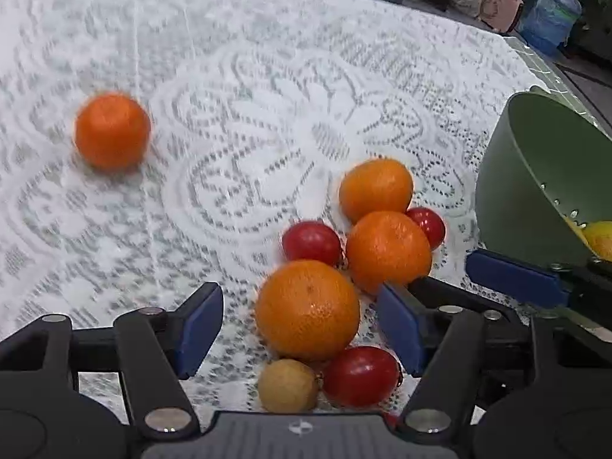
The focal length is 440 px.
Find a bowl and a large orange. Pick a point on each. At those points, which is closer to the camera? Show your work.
Bowl: at (549, 165), depth ≈ 35.8 cm
Large orange: at (378, 184), depth ≈ 25.1 cm
Comparison: 25.1 < 35.8
Answer: large orange
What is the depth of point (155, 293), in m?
0.200
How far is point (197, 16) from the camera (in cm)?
38.3
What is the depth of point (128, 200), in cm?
22.9
